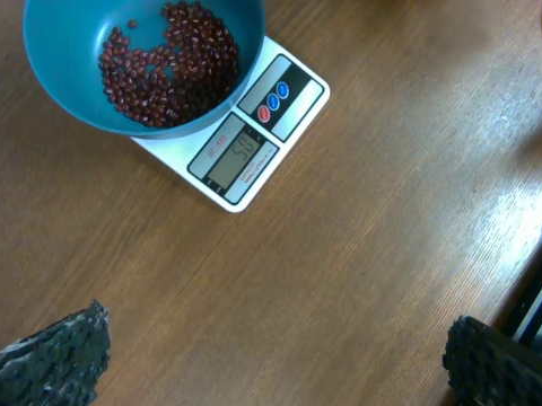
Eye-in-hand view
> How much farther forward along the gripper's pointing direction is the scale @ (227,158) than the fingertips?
24.2cm
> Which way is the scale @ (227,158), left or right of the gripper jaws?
Left
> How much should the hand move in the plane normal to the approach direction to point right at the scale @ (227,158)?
Left 5.1cm and down 3.6cm
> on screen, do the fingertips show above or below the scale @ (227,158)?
Below
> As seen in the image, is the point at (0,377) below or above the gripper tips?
Below
